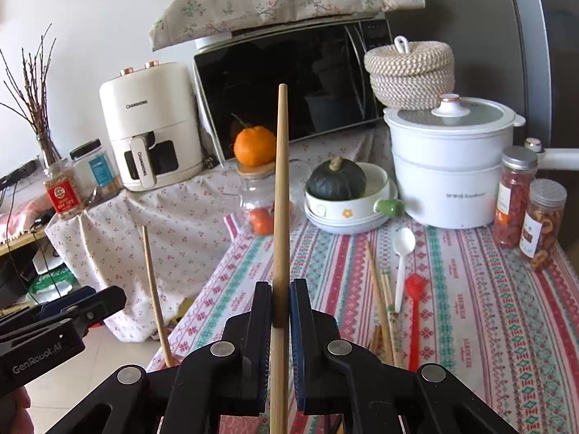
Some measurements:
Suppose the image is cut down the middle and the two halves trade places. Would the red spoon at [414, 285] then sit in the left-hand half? yes
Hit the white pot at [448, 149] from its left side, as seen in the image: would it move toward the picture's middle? no
